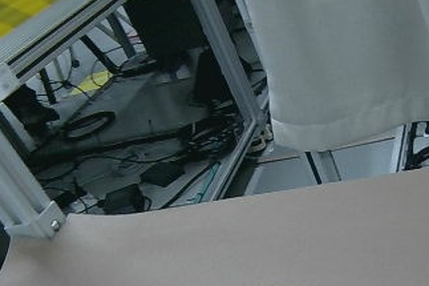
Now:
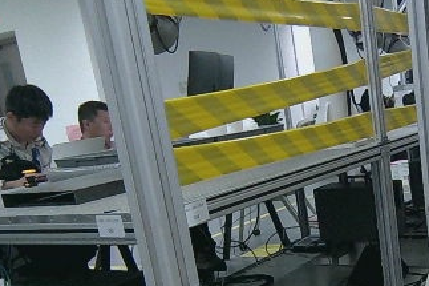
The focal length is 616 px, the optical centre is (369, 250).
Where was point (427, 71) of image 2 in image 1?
out of view
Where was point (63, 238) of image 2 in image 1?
out of view
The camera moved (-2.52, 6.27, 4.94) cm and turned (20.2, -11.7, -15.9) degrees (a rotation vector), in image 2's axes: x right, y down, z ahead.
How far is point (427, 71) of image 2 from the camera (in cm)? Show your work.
Same point in image 1: out of view, so can't triangulate
Depth by eye ≈ 99.4 cm
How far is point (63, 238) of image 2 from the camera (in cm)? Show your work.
Same point in image 1: out of view, so can't triangulate
Depth by eye ≈ 146.6 cm
